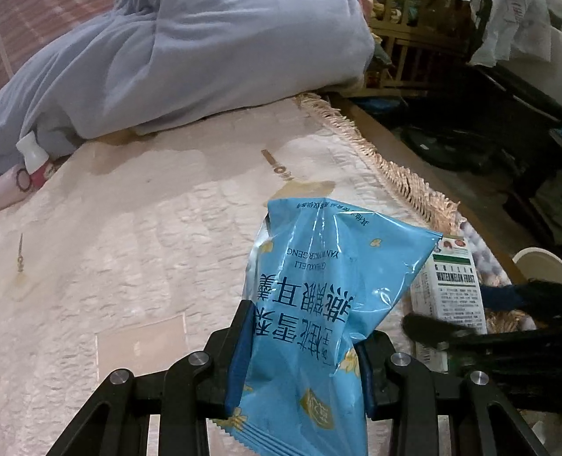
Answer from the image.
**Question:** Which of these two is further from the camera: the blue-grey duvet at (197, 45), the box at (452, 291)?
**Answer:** blue-grey duvet

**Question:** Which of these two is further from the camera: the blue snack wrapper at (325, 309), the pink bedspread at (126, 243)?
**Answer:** pink bedspread

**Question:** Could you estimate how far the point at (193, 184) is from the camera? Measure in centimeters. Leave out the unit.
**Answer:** 29.6

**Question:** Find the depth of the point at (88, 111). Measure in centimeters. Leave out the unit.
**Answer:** 28.5

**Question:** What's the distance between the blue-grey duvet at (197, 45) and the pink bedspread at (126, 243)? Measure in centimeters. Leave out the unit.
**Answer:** 22.8

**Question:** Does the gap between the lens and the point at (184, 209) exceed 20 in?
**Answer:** No

